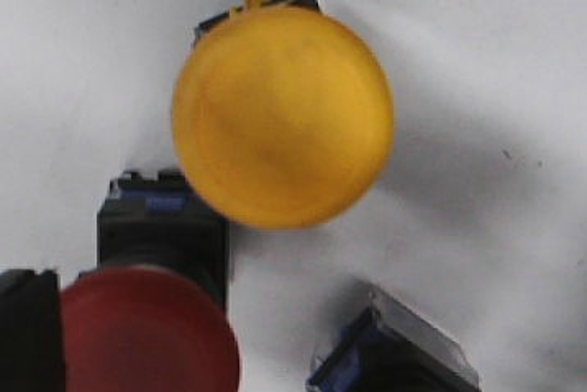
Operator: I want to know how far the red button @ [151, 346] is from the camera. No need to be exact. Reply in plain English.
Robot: Around 6 inches.
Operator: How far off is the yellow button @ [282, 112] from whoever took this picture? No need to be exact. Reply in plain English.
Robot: About 5 inches from the camera.
